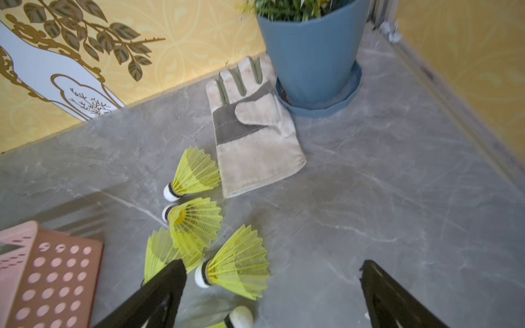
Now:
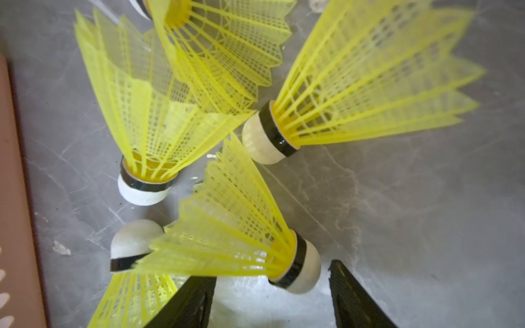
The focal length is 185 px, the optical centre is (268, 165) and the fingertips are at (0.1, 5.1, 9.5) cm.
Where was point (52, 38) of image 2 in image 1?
[125, 230]
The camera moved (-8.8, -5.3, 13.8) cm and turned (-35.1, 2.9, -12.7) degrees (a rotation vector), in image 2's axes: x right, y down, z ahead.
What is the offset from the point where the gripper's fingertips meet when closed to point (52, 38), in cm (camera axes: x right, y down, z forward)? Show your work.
Match in image 1: (125, 230)
Lens distortion: small
With the camera's turn undone = (125, 230) rotated by (35.1, -2.9, 12.7) degrees = (106, 77)
Shift in x = 106 − 52 = 54 px
Pixels from centre = 106 − 268 = -162 px
Depth = (focal length × move right − pixels from centre × move ahead) / shift = (185 × (-8.8) − (-162) × 13.8) / 54 = (-1628 − (-2235.6)) / 54 = 607.6 / 54 = 11.3 cm
Right of the camera ≈ -13.2 cm
Down from the camera ≈ -7.3 cm
Offset = (right, down, depth) − fingertips = (-13.2, -7.3, 11.3) − (0.1, 5.1, 9.5) = (-13.3, -12.4, 1.8) cm
Would the fingertips close on that exact spot? no
